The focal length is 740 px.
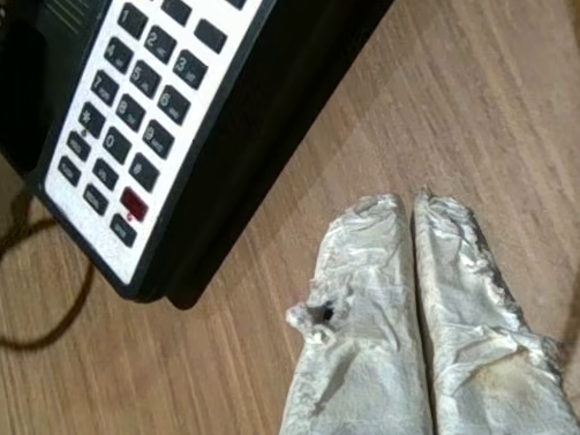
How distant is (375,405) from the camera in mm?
80

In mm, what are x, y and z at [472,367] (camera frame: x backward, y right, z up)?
(-85, 21, -18)

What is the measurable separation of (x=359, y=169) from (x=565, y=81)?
0.274ft

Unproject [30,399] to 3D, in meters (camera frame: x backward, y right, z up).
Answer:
(-0.386, -0.133, -0.095)

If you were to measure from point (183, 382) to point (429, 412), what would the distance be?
0.257m

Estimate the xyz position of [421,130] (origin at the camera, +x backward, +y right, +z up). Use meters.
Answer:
(-0.276, 0.050, 0.032)

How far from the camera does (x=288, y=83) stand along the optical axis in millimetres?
286

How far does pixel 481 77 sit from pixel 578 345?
10.1 cm

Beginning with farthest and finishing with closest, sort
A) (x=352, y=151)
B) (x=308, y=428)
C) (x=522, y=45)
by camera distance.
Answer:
(x=352, y=151) > (x=522, y=45) > (x=308, y=428)

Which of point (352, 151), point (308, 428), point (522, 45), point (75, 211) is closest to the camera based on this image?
point (308, 428)

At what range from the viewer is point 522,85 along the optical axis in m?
0.255

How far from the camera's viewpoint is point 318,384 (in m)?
0.085

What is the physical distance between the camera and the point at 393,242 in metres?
0.104

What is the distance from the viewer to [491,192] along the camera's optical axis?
256 millimetres

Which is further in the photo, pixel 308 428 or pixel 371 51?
pixel 371 51

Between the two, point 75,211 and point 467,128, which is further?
point 75,211

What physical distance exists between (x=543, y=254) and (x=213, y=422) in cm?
15.7

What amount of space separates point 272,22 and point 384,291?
0.189 metres

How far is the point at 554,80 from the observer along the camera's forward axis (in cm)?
24.9

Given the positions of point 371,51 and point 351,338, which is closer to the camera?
point 351,338

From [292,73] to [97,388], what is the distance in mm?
182

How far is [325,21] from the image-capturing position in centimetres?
27.9

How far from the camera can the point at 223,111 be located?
10.87 inches
